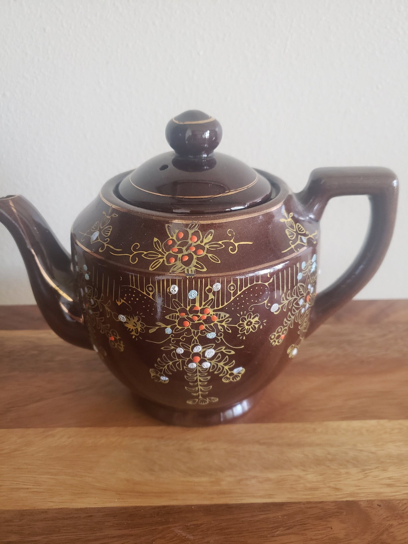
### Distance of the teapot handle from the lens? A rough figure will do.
0.37 m

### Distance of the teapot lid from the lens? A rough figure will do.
0.34 m

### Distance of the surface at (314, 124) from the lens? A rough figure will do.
0.49 m

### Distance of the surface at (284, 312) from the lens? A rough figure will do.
0.34 m

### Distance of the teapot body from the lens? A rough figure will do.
0.31 m

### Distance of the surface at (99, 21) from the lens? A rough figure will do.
0.43 m

